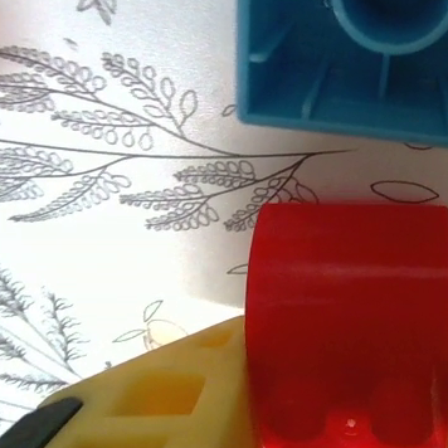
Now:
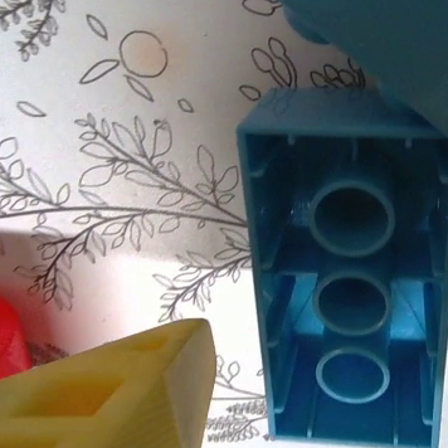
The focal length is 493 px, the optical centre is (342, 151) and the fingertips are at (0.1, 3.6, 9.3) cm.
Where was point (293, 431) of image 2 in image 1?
[284, 111]
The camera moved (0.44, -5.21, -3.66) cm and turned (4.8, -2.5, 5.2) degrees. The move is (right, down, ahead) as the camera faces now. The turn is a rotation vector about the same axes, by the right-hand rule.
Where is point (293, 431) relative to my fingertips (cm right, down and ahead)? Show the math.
Same point in image 1: (284, 111)
Lens distortion: small
Without the rotation = (284, 111) rotated by (-4.8, 2.5, -5.2) degrees = (304, 157)
Disparity in y = 157 - 431 = -274 px
Pixels from centre = 157 - 151 = 6 px
Depth = (focal length * move down - pixels from centre * move ahead) / disparity = (493 * (-5.21) - 6 * (-3.66)) / (-274) = (-2568.53 - (-21.96)) / (-274) = -2546.57 / (-274) = 9.3 cm
Right of the camera = (x - centre x) * depth / focal length = (293 - 342) * 9.3 / 493 = -0.9 cm
Down from the camera = (y - centre y) * depth / focal length = (431 - 151) * 9.3 / 493 = 5.3 cm
From the fingertips = (right, down, depth) - fingertips = (-0.9, 5.3, 9.3) - (0.1, 3.6, 9.3) = (-1.0, 1.7, 0.0) cm
Between the fingers? maybe
